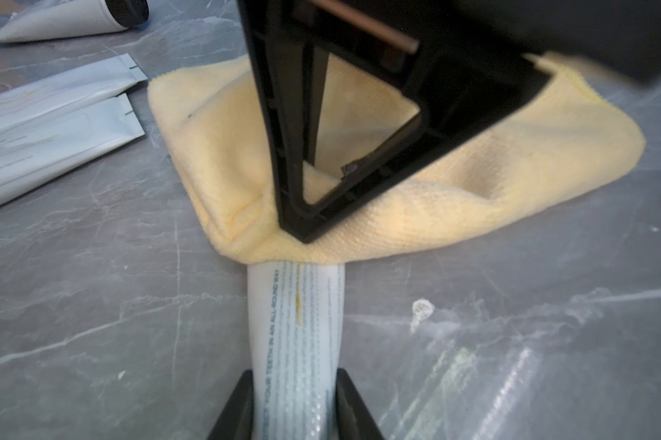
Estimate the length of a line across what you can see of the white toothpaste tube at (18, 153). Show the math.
True size ≈ 3.9 cm
Opposite edges: (8, 131), (34, 187)
Size in the image = √((34 − 8)² + (187 − 131)²) = 62 px
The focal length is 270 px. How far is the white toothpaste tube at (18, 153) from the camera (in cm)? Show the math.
Distance = focal length × true size ÷ size in the image = 270 × 3.9 ÷ 62 = 17.0 cm
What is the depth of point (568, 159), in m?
0.107
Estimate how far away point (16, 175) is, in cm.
15.1
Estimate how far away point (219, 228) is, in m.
0.109
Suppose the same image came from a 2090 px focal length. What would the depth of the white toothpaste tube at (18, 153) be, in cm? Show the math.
Distance = focal length × true size ÷ size in the image = 2090 × 3.9 ÷ 62 = 131.5 cm
